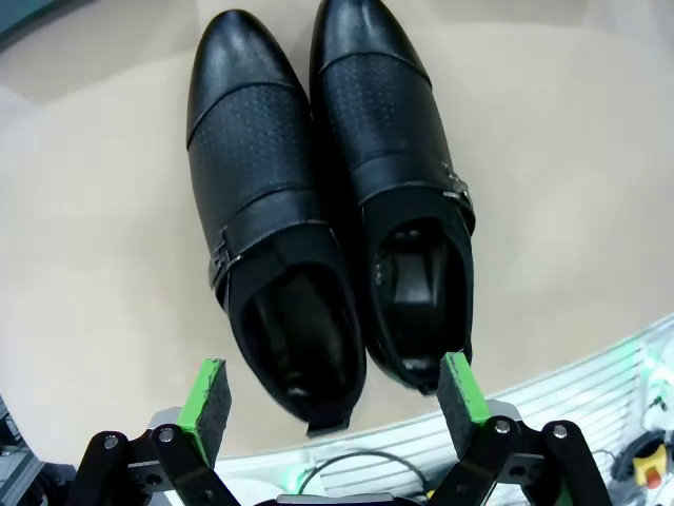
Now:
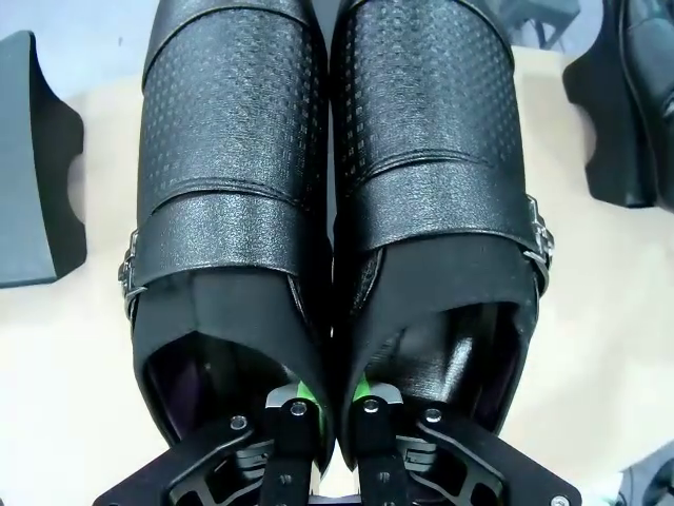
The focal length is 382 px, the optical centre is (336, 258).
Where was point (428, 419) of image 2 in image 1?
on the gripper
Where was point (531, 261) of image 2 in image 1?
on the gripper
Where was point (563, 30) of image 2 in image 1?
out of view
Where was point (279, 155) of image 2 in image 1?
moved
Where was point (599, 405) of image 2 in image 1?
out of view
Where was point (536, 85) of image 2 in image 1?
out of view
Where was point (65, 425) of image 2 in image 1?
[130, 233]
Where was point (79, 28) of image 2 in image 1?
out of view
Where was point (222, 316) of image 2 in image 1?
moved
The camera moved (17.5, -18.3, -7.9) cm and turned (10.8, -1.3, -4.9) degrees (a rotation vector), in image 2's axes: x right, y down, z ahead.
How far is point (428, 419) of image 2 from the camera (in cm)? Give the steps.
Match in image 1: it moves with the camera, so can't triangulate
Depth by eye ≈ 9.8 cm
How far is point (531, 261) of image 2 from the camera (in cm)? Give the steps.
Match in image 1: it moves with the camera, so can't triangulate
Depth by eye ≈ 10.5 cm
